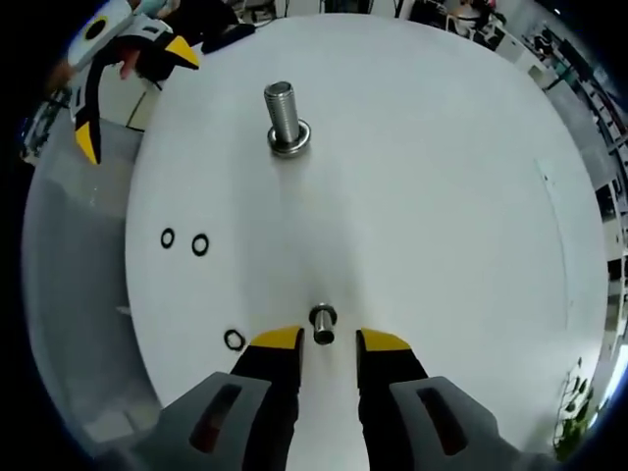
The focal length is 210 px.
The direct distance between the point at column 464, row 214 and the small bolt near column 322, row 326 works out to 156 mm.
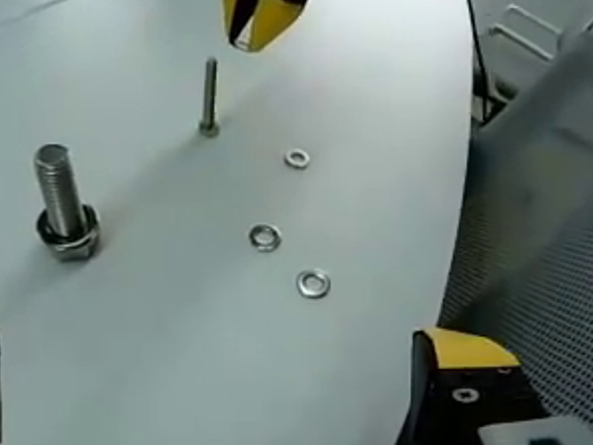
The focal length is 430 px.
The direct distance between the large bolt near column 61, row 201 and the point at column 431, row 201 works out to 253 mm.
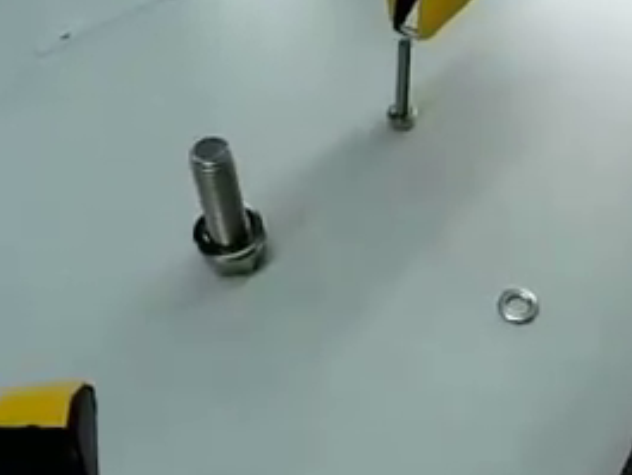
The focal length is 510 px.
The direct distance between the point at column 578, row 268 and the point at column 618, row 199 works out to 68 mm.
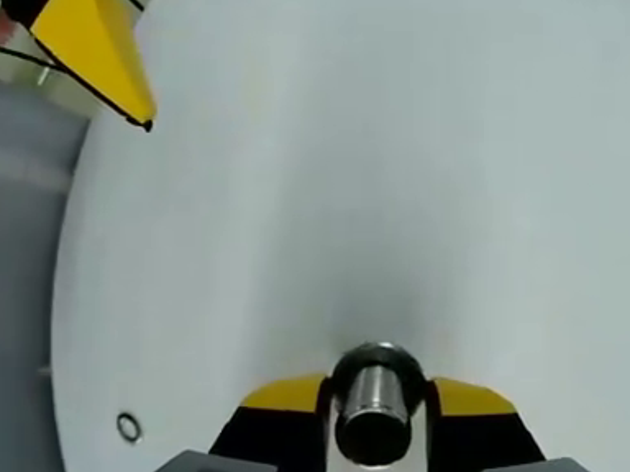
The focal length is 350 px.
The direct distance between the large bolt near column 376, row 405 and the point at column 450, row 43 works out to 179 mm.
